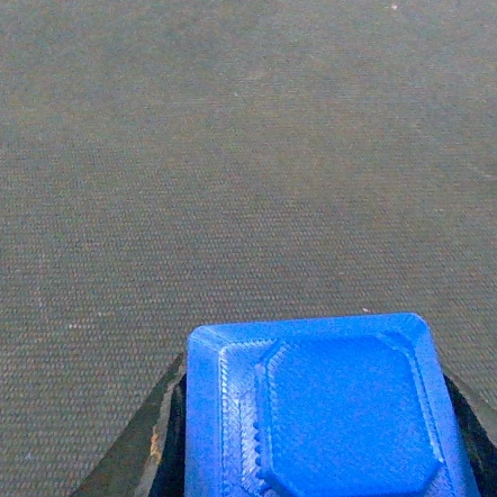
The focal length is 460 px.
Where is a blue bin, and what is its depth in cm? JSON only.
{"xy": [323, 423], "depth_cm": 6.9}
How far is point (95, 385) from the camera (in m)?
0.15
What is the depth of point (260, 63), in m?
0.27
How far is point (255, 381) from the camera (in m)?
0.07
